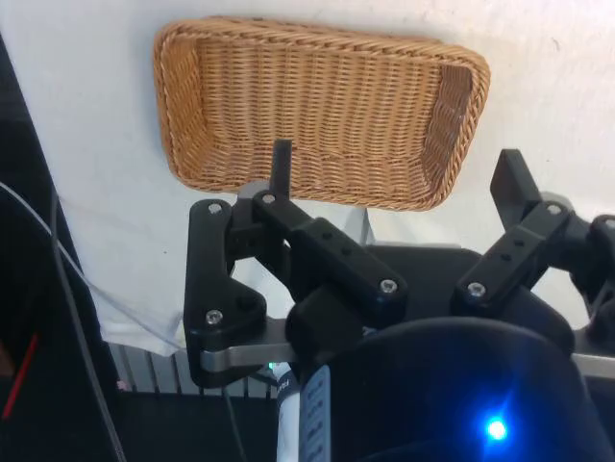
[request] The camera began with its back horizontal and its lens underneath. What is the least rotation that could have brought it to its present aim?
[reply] 45 deg
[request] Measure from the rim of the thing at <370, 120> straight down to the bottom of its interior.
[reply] 5.8 centimeters
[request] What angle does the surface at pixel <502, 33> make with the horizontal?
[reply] 0 deg
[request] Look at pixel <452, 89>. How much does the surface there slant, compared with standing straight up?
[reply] 22 deg
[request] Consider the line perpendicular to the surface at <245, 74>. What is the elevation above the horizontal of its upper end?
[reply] 88 deg
